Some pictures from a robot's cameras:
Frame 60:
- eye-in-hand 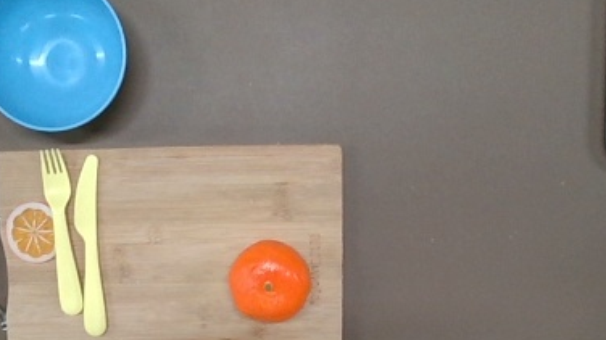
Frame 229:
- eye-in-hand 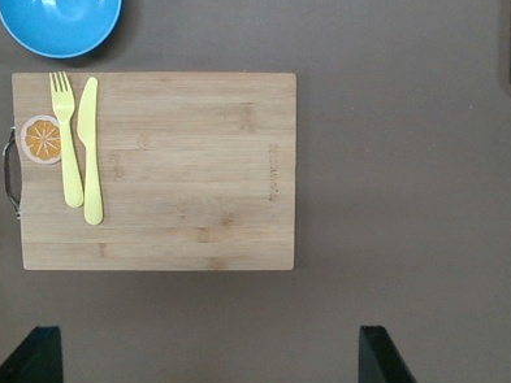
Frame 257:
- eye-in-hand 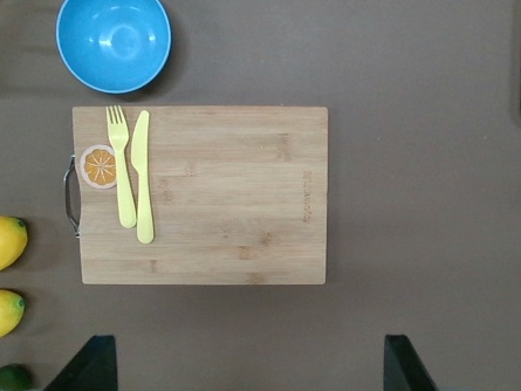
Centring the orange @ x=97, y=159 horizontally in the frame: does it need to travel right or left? Right.
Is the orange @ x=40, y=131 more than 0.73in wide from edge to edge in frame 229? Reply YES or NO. YES.
